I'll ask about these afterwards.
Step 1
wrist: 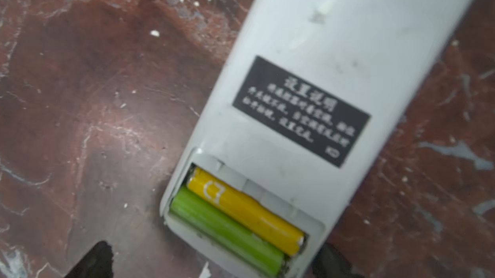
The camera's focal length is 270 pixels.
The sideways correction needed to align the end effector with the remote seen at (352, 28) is four centimetres right.
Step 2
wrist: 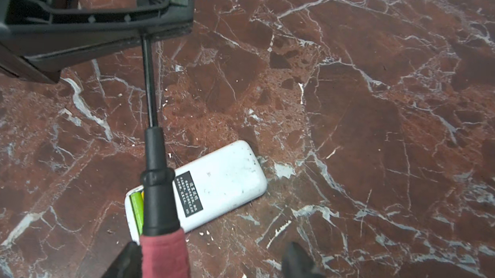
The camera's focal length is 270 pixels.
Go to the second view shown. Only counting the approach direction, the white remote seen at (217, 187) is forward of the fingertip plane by thirteen centimetres.
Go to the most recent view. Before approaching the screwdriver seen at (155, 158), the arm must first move two centimetres left and two centimetres up.
